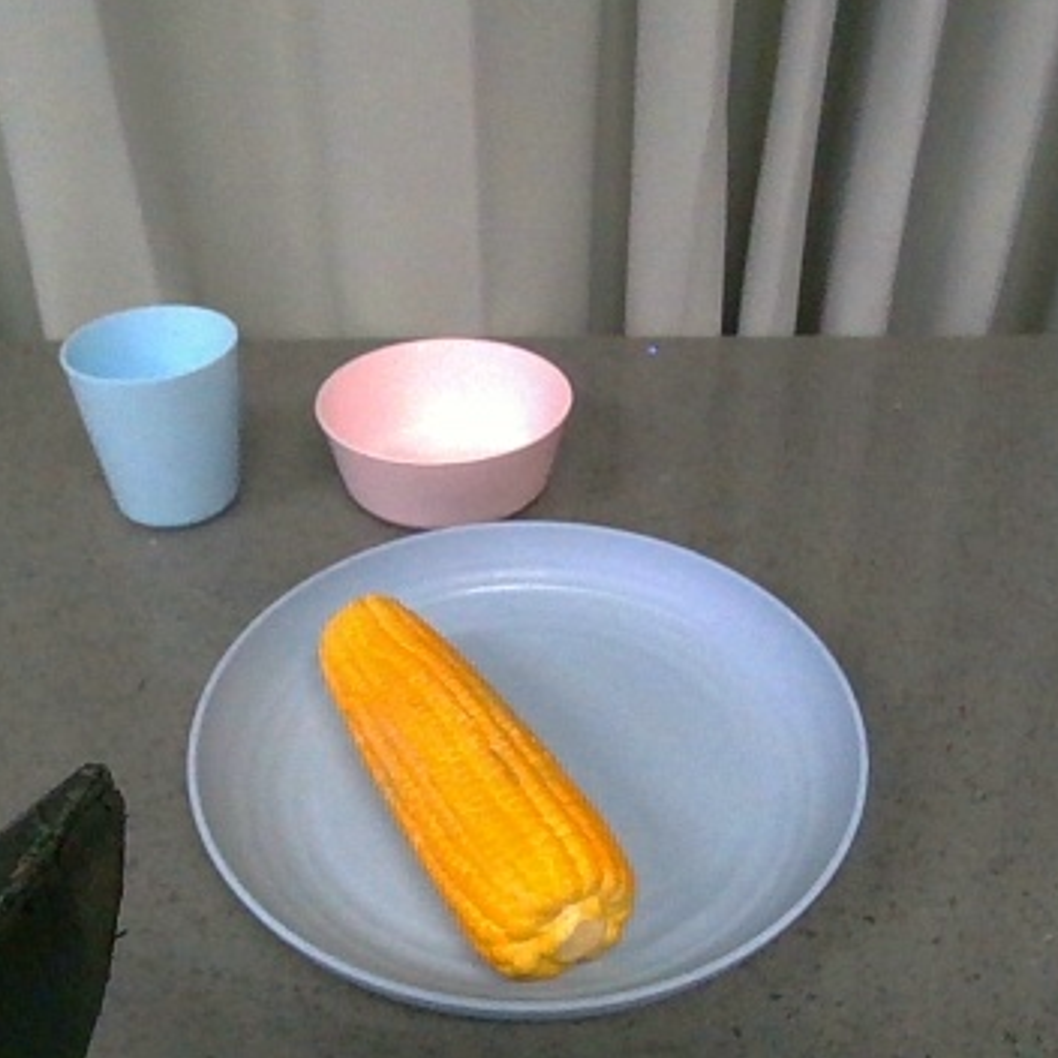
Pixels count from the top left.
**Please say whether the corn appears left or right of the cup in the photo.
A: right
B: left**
A

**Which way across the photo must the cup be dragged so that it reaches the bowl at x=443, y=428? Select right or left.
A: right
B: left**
A

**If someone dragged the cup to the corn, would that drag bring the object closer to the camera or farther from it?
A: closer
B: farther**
A

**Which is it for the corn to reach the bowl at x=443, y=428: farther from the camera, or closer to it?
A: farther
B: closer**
A

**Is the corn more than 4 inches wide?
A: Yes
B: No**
B

